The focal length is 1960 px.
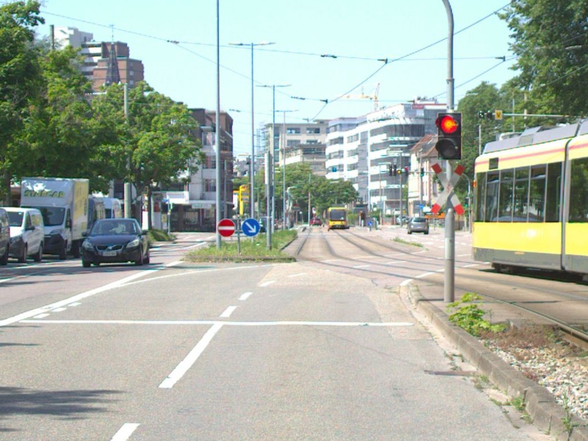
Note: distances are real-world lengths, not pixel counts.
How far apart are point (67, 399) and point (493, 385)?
4.36 meters

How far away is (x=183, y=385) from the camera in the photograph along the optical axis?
17.7m

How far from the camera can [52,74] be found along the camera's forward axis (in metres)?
74.1

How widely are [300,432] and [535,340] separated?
9085 mm

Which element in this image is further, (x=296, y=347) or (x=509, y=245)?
(x=509, y=245)

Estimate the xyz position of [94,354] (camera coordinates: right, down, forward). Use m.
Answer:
(-2.15, 1.43, 21.15)

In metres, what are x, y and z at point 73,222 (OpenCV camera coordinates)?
(-8.47, 0.09, 75.51)

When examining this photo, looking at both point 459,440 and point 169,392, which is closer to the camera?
point 459,440

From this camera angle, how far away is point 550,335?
23320mm

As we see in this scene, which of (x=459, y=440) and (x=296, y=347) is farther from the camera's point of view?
(x=296, y=347)

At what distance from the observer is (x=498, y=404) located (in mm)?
16549

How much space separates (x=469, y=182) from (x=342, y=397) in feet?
46.9

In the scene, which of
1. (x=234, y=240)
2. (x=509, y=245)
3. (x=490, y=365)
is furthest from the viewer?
(x=234, y=240)

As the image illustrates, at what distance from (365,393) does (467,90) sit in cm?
1427

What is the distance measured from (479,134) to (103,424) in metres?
17.0

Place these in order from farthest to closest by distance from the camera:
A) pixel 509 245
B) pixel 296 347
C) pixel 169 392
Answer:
pixel 509 245 > pixel 296 347 > pixel 169 392

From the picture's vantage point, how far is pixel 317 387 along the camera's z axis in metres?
17.7

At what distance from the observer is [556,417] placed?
14.7 metres

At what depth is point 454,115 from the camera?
30.6m

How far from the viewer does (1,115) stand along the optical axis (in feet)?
211

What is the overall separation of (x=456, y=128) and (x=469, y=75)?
940mm

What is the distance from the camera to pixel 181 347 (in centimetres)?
2252

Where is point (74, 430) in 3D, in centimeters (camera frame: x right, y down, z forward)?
(-155, 148, 1385)
